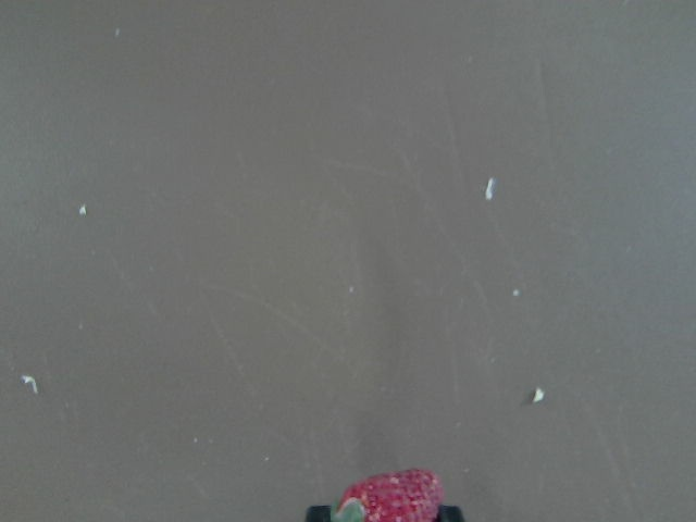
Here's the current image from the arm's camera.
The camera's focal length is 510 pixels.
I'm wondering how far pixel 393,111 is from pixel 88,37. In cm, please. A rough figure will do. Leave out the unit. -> 13
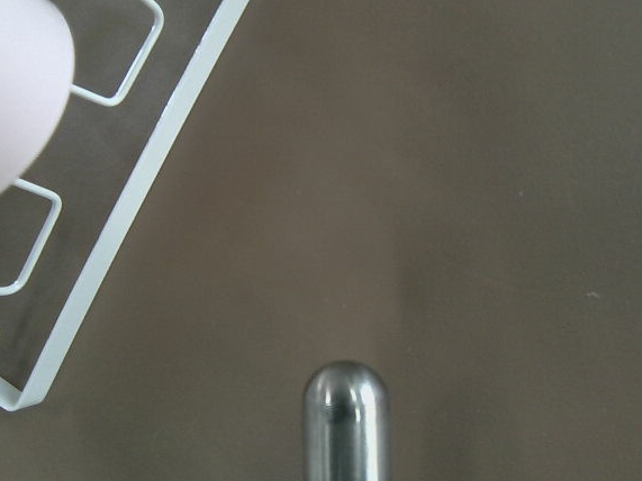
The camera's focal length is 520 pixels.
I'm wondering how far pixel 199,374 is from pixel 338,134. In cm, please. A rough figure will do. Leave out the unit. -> 11
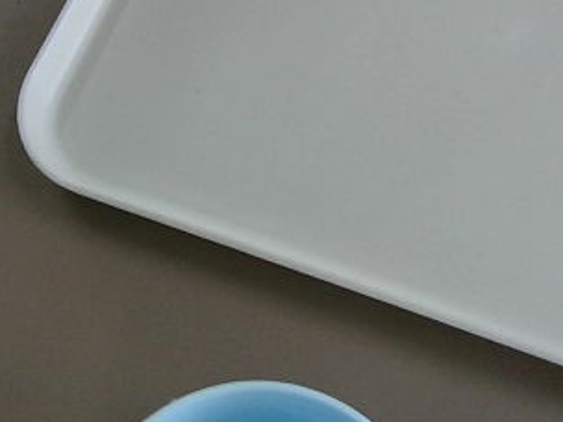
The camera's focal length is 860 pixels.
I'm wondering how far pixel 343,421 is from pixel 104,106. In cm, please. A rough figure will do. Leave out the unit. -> 16
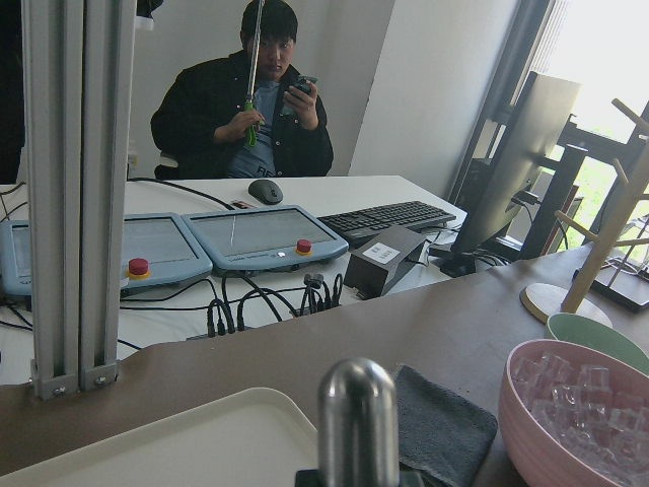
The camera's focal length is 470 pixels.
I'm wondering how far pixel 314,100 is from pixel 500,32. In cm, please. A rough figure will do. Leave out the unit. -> 158
